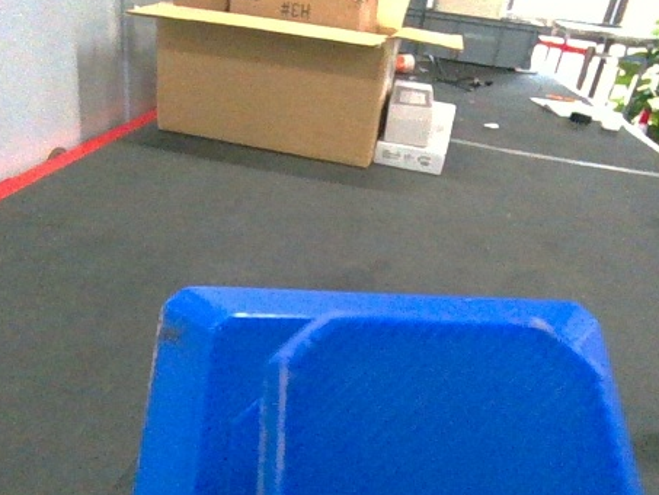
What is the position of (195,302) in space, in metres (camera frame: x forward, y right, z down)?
(0.069, -0.016, 0.007)

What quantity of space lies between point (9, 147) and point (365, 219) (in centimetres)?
58.6

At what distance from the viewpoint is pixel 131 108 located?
52.49 inches

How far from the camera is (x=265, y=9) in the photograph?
1158mm

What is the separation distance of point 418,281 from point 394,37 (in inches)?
20.42

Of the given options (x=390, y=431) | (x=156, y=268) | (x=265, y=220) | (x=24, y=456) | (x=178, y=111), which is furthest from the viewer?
(x=178, y=111)

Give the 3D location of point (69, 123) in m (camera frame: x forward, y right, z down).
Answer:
(1.083, -0.485, -0.232)

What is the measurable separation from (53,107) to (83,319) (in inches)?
22.82

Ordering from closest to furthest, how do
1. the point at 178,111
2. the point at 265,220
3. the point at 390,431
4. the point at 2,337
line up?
the point at 390,431
the point at 2,337
the point at 265,220
the point at 178,111

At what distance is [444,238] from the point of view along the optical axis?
94.6 cm

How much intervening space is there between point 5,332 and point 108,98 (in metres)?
0.772

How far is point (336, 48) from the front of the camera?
112.3 cm

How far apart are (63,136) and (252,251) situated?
0.512 m

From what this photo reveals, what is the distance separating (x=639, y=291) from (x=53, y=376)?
2.564 feet

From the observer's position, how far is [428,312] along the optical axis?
0.065m

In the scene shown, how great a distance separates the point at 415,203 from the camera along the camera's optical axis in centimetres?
107.0

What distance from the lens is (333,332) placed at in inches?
2.37

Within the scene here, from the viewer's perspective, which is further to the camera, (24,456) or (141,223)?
(141,223)

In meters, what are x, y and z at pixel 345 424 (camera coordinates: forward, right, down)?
(0.060, 0.002, 0.018)

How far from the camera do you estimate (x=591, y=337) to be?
70 millimetres

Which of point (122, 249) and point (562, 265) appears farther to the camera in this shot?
point (562, 265)

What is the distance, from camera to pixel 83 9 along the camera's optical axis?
3.539 ft
